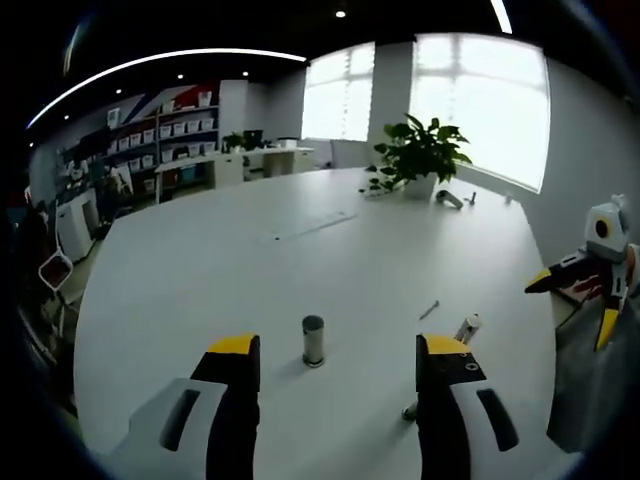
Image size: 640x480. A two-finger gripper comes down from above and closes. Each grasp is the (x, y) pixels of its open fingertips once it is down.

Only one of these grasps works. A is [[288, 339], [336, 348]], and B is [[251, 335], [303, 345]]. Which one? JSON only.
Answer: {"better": "A", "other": "finger_hits_object"}

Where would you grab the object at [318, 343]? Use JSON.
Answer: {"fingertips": [[284, 335], [341, 348]]}

